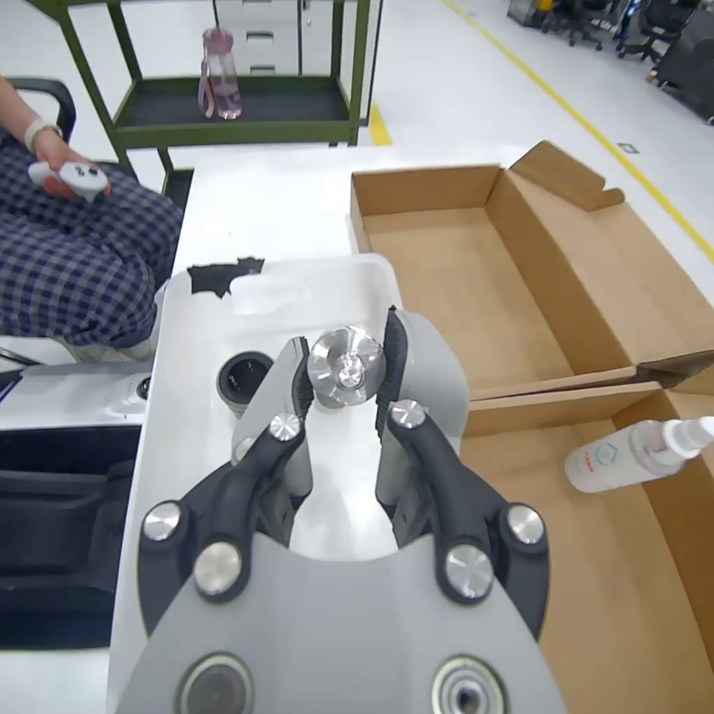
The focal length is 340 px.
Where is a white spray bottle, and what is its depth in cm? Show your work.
Pixel: (635, 454)
Edge pixels: (638, 421), (654, 479)
Span in the image = √((654 - 638)² + (479 - 421)²) = 60 px
Physical span ≈ 4.1 cm
Distance = focal length × physical span / span in the image = 340 × 4.1 / 60 = 23.2 cm
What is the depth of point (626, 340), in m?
0.309
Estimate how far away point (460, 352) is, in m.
0.369
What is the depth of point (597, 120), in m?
2.126
